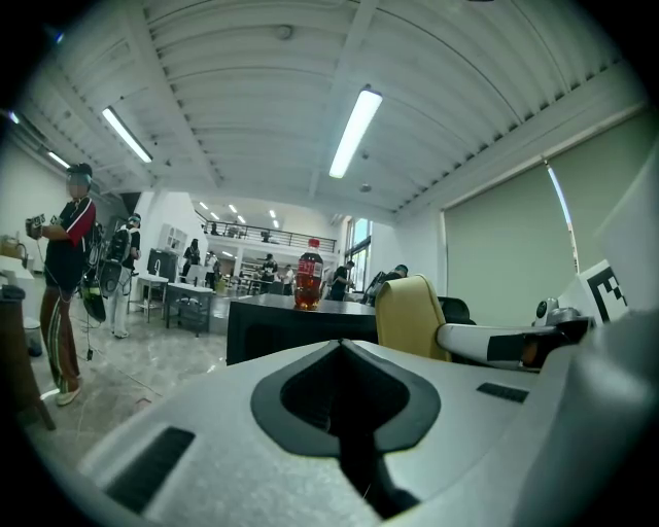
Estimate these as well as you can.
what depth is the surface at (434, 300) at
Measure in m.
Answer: 0.14
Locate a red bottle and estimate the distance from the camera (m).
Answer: (307, 281), 0.33 m
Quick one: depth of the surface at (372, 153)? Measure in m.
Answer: 1.76
